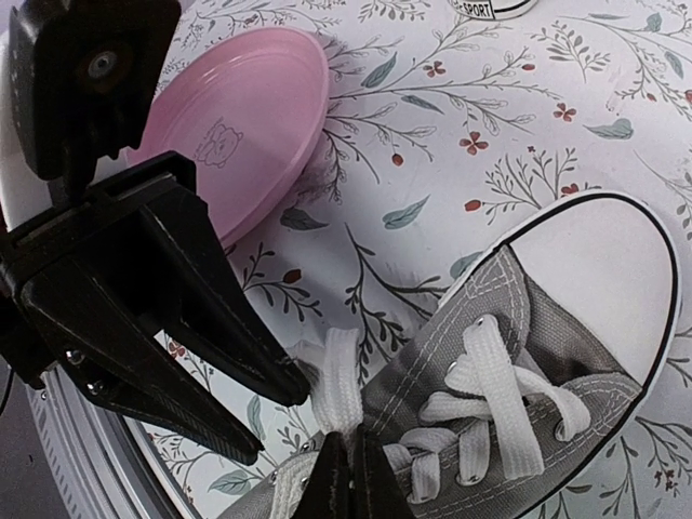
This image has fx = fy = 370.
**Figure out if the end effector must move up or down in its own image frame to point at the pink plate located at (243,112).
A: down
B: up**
B

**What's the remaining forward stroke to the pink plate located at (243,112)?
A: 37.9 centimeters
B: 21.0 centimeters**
B

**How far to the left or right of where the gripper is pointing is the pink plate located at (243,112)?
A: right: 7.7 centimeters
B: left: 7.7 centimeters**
B

